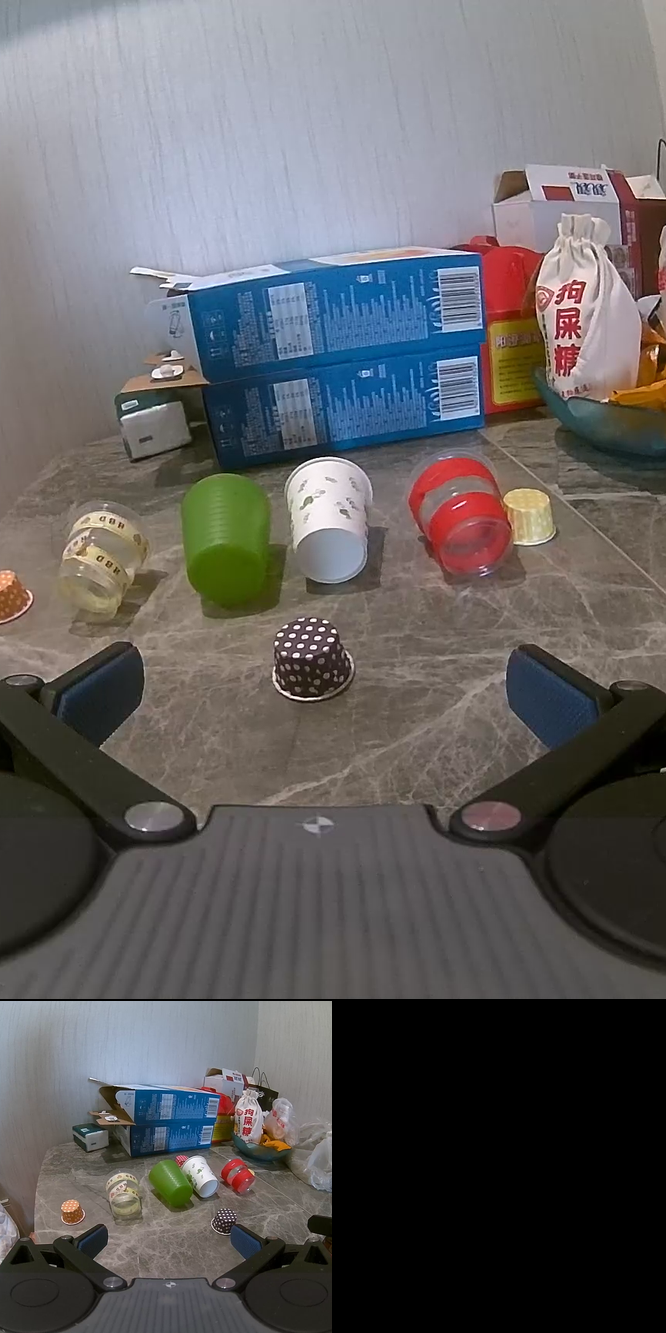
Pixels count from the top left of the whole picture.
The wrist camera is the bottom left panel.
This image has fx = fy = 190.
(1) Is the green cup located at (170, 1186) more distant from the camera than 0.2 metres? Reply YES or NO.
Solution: YES.
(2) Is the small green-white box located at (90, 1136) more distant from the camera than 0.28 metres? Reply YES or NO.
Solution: YES.
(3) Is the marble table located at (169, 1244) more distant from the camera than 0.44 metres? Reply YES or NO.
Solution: NO.
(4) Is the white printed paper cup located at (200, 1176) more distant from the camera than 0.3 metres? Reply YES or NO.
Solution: YES.
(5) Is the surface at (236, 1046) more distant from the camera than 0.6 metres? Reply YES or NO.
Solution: YES.
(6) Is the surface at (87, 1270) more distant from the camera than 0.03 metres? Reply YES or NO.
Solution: YES.
